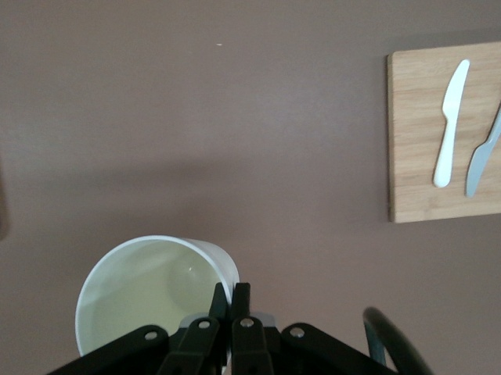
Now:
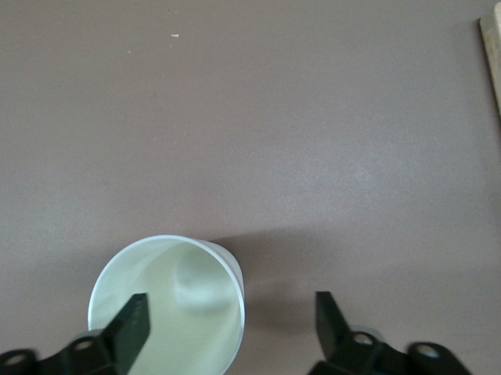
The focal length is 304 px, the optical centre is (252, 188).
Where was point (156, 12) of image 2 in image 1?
[207, 27]
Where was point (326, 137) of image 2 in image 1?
[301, 115]
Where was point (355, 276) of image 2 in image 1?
[309, 187]
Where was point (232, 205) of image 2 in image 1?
[250, 149]
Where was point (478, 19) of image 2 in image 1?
[387, 55]
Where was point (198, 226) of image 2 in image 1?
[231, 159]
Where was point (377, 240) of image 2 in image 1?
[321, 170]
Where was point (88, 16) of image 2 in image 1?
[163, 25]
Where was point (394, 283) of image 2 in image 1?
[327, 190]
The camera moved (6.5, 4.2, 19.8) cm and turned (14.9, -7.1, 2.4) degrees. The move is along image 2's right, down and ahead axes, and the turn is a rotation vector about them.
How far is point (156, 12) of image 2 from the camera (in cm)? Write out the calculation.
Match in image 1: (207, 27)
Lens distortion: small
Corrected for the turn = (207, 27) rotated by (-14.9, 7.1, -2.4) degrees = (243, 120)
Shift in y = 120 - 12 = 108 px
Pixels from centre = 120 - 188 = -68 px
Depth = (focal length * move down - pixels from centre * move ahead) / shift = (304 * 4.2 - (-68) * 19.8) / 108 = (1276.8 - (-1346.4)) / 108 = 2623.2 / 108 = 24.3 cm
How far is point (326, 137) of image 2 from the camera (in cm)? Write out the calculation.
Match in image 1: (301, 115)
Lens distortion: small
Corrected for the turn = (301, 115) rotated by (-14.9, 7.1, -2.4) degrees = (337, 192)
Shift in y = 192 - 137 = 55 px
Pixels from centre = 192 - 188 = 4 px
Depth = (focal length * move down - pixels from centre * move ahead) / shift = (304 * 4.2 - 4 * 19.8) / 55 = (1276.8 - 79.2) / 55 = 1197.6 / 55 = 21.8 cm
